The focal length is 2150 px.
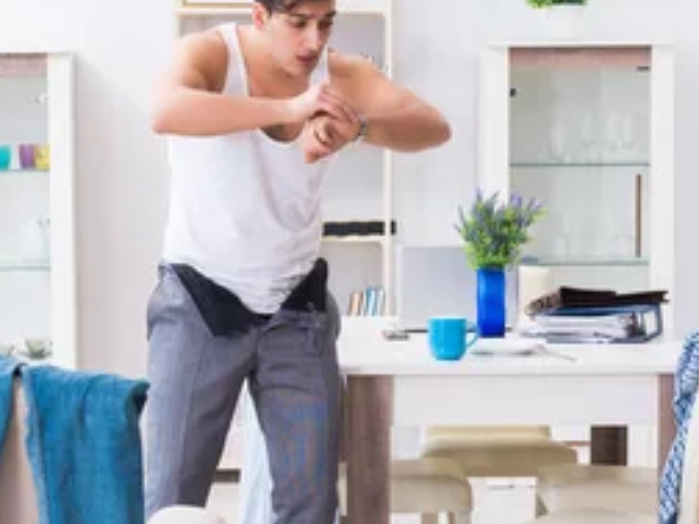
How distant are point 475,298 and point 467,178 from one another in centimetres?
244

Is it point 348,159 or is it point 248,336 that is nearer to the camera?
point 248,336

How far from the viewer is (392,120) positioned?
162 inches

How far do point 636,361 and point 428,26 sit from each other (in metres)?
3.05

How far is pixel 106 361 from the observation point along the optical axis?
724cm

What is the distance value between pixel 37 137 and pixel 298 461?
3057 mm

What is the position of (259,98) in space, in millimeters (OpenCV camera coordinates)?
(-166, -302, 3977)

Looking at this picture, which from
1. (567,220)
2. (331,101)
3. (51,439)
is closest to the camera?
(51,439)

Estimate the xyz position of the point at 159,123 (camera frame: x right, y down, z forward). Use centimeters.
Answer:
(-34, -25, 384)

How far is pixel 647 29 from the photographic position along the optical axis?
23.9ft

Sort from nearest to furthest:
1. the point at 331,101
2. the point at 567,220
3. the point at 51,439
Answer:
the point at 51,439
the point at 331,101
the point at 567,220

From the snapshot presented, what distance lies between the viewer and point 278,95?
4.10 meters

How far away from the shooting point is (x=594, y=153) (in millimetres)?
7026

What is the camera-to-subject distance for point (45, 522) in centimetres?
300

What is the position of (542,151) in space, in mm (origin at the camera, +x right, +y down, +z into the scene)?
(620, -357, 7029)

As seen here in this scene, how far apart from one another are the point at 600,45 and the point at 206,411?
10.5 feet

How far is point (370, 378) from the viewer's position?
14.1 feet

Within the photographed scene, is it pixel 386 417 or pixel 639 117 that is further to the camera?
pixel 639 117

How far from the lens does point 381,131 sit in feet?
13.5

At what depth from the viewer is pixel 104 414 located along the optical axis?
9.82 feet

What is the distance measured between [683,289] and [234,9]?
5.83 ft

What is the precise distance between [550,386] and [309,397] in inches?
20.7
